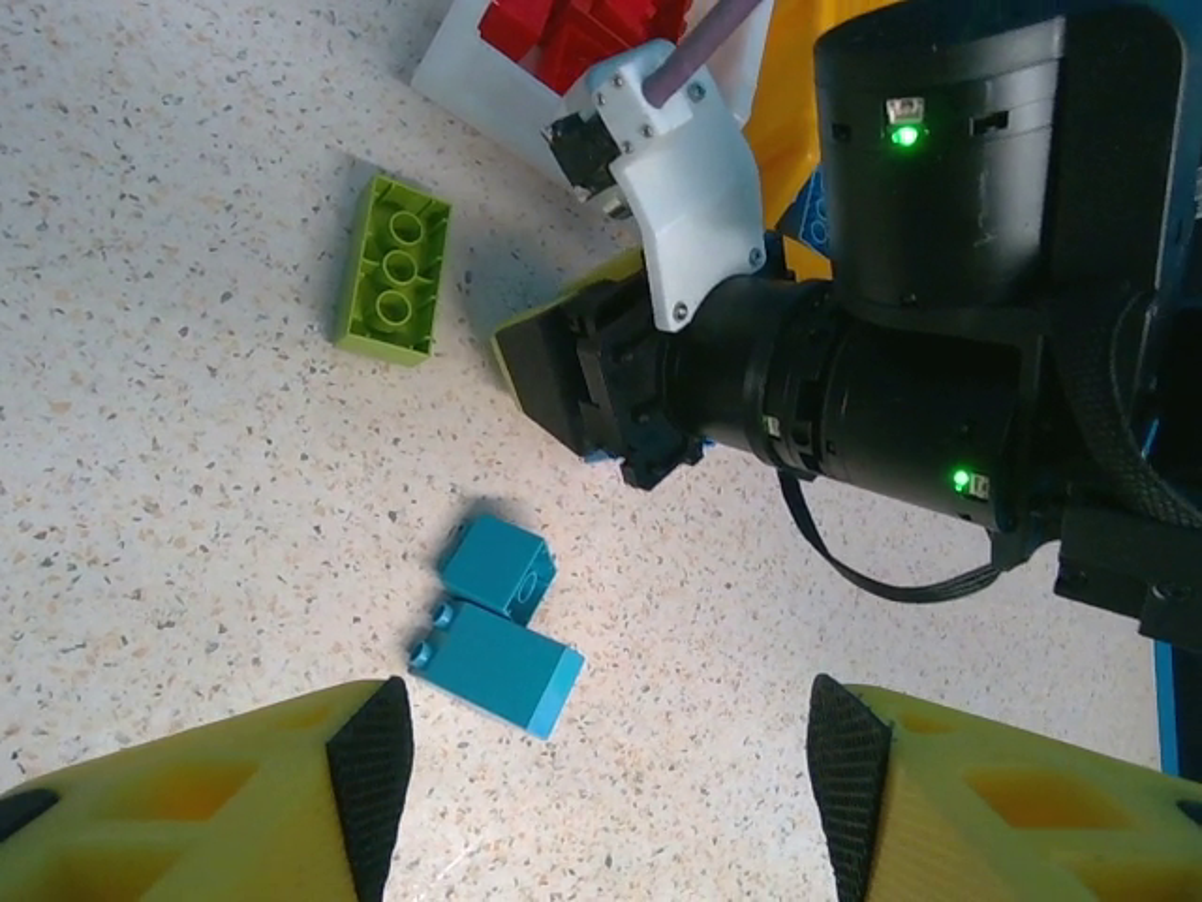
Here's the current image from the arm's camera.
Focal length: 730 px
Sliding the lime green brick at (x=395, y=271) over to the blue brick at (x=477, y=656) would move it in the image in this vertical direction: down.
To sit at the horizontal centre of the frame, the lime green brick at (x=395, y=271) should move right.
